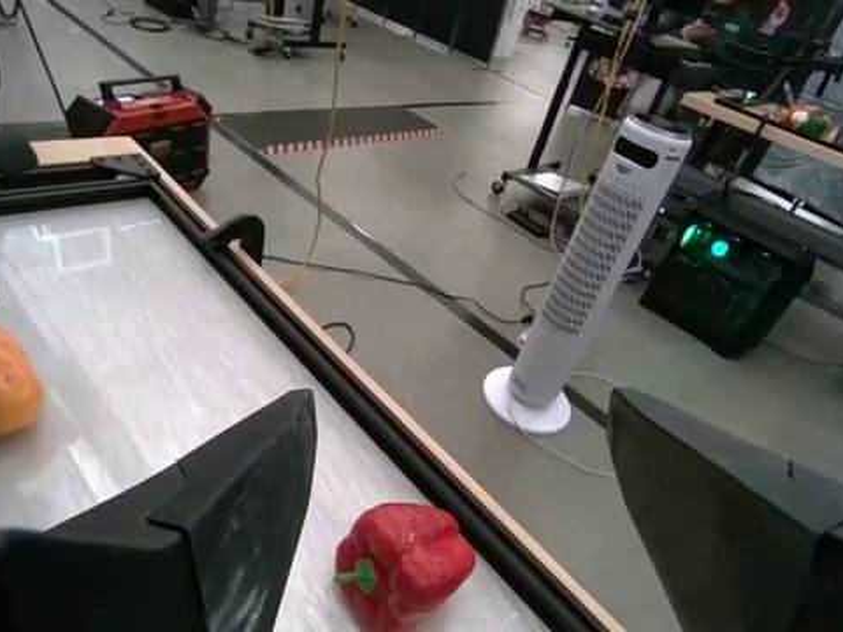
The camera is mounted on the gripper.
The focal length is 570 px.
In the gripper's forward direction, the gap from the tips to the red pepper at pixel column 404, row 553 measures 6.7 in.
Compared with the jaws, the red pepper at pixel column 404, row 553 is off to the left.
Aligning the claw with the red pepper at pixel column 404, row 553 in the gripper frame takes 0.6 in to the left and 7.5 in down.
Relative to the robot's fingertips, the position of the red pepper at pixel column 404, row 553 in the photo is lower.
